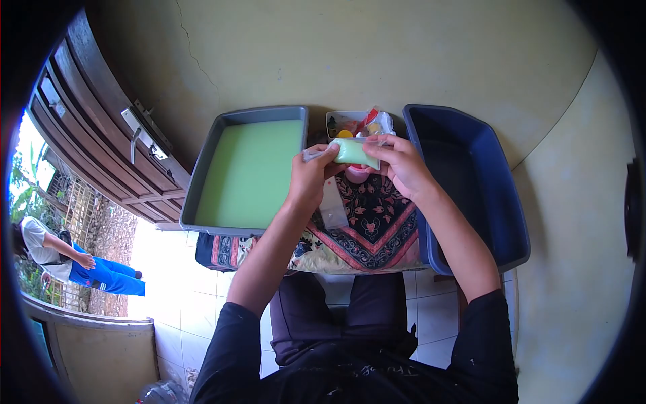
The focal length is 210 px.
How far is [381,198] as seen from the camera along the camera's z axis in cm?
56.6

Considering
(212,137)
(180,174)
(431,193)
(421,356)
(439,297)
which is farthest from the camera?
(439,297)

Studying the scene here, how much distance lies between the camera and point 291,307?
56.3 cm

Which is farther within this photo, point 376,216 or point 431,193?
point 376,216

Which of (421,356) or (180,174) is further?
(421,356)

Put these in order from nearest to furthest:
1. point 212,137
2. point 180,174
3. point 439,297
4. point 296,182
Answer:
1. point 296,182
2. point 212,137
3. point 180,174
4. point 439,297

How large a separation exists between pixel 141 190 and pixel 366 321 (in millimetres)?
1136

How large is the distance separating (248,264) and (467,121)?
2.479 feet

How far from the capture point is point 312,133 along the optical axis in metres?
0.655

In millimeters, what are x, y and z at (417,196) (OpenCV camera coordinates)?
(142, -21, 299)

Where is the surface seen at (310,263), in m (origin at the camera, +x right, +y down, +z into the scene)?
(-0.037, 0.131, 0.497)

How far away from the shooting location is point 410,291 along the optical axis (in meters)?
1.075

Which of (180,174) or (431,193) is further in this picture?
(180,174)

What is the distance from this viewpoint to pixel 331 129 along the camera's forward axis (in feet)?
2.004

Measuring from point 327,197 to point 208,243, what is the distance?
36.2cm

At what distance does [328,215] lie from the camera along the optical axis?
523mm

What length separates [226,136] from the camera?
0.563 meters

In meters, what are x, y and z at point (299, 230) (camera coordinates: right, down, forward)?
(-0.044, 0.035, 0.341)

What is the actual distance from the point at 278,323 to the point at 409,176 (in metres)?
0.545

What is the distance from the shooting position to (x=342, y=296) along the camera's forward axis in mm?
1018

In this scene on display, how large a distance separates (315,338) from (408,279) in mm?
820

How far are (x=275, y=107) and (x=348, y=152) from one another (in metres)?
0.347

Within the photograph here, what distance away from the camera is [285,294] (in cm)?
59.2
